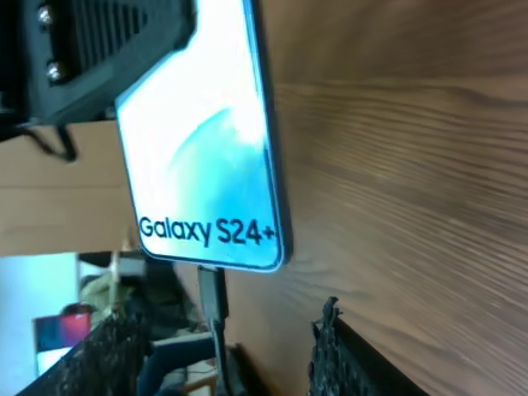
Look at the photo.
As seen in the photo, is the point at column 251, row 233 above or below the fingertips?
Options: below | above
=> above
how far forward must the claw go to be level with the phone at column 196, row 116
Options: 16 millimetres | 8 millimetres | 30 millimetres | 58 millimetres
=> 58 millimetres
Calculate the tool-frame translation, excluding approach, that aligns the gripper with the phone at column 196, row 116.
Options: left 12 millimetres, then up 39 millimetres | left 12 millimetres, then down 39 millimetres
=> left 12 millimetres, then up 39 millimetres
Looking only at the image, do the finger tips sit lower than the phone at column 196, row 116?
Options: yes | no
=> yes
